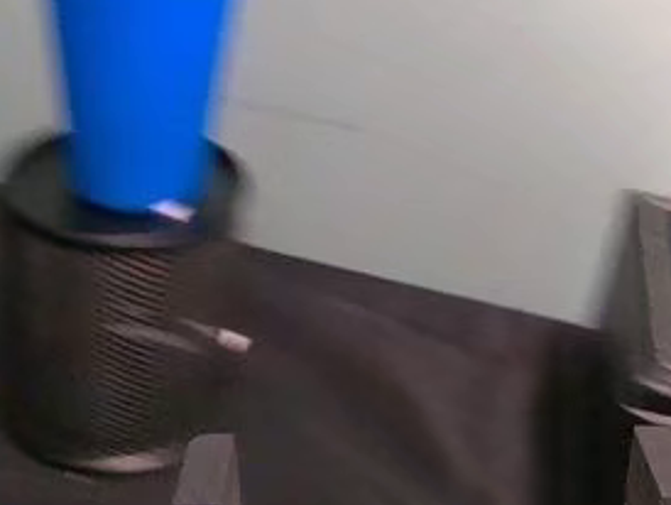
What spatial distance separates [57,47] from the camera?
11.53 inches

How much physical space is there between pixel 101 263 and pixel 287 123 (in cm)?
46.1

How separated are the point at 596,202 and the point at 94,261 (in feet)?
1.612

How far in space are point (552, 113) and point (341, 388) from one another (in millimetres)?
357

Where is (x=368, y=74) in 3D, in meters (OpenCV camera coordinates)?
(0.025, -0.133, 0.712)

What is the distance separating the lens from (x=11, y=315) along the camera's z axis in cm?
33.7

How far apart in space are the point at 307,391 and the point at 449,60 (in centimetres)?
35.9

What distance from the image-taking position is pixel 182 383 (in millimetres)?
345

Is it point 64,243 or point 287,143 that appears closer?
point 64,243

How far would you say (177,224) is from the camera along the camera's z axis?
31.3cm

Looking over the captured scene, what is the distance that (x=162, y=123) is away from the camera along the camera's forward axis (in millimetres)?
299

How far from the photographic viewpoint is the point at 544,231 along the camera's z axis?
73.7cm

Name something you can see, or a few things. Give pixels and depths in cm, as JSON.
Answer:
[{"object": "blue cup", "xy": [140, 67], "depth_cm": 28.5}]

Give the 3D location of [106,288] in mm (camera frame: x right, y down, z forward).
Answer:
(-72, 11, 309)

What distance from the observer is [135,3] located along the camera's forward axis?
10.69 inches

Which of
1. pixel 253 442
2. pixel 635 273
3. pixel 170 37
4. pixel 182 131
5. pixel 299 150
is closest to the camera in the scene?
pixel 170 37

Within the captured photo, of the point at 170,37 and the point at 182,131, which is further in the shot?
the point at 182,131

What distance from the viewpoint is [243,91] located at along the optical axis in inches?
29.44
